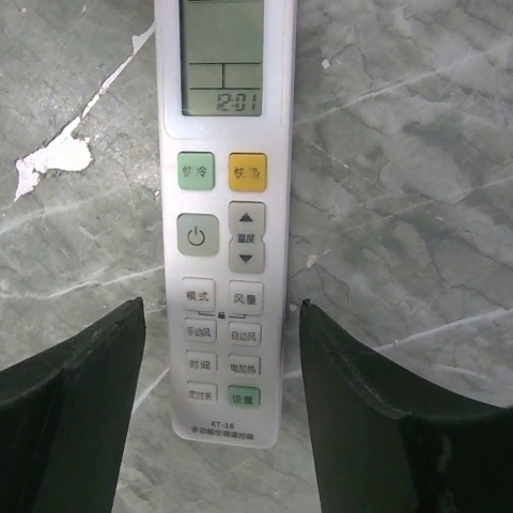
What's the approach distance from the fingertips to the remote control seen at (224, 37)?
around 1.4 in
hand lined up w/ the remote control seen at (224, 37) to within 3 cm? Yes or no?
no
